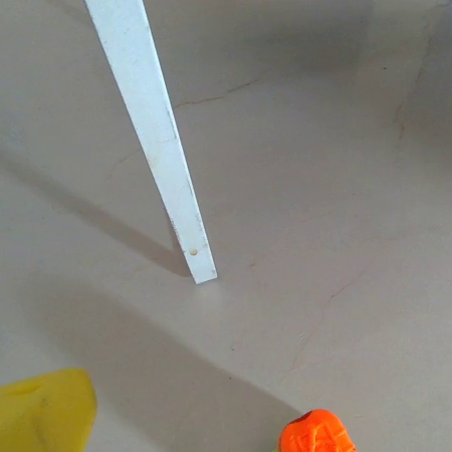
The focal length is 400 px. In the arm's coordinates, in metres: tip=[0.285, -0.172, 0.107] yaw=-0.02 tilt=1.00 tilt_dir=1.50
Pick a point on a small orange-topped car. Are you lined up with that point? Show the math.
Small orange-topped car: pixel (315, 451)
Going straight down, the gripper lands at: (275, 431)
Gap right in the picture ≈ 0.013 m
Gap up in the picture ≈ -0.010 m
Picture right, in the arm's axes = (cos(yaw), sin(yaw)) = (cos(-0.02), sin(-0.02)) = (1.000, -0.020)
Picture up, in the arm's axes = (-sin(yaw), cos(yaw)) = (0.020, 1.000)
Move = gap right * picture right + gap up * picture up = 0.013 * (1.000, -0.020) + (-0.010) * (0.020, 1.000) = (0.013, -0.010) m
Target = tip + move = (0.285, -0.172) + (0.013, -0.010) = (0.298, -0.182) m
Length of the move = sqrt(0.013^2 + (-0.010)^2) = 0.016 m
Lined up (within 0.02 m)? 0.016 < 0.02, so yes
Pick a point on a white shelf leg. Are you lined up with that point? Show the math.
White shelf leg: pixel (121, 22)
Going straight down, the gripper lands at: (275, 431)
Gap right in the picture ≈ -0.040 m
Gap up in the picture ≈ 0.068 m
Picture right, in the arm's axes = (cos(yaw), sin(yaw)) = (cos(-0.02), sin(-0.02)) = (1.000, -0.020)
Picture up, in the arm's axes = (-sin(yaw), cos(yaw)) = (0.020, 1.000)
Move = gap right * picture right + gap up * picture up = -0.040 * (1.000, -0.020) + 0.068 * (0.020, 1.000) = (-0.039, 0.069) m
Target = tip + move = (0.285, -0.172) + (-0.039, 0.069) = (0.246, -0.103) m
Length of the move = sqrt((-0.039)^2 + 0.069^2) = 0.079 m
Lined up (within 0.02 m)? 0.079 >= 0.02, so no
